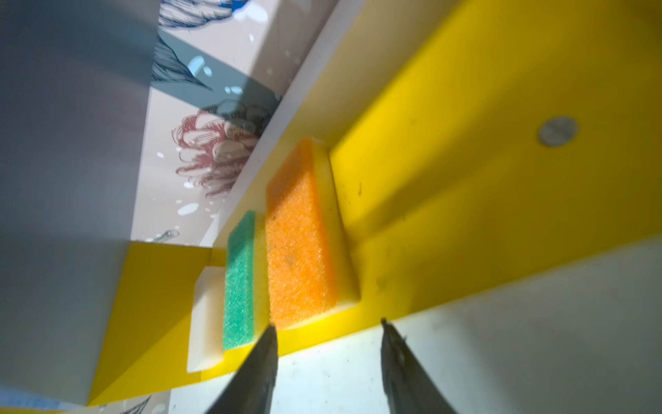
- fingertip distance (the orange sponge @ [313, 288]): 0.038 m
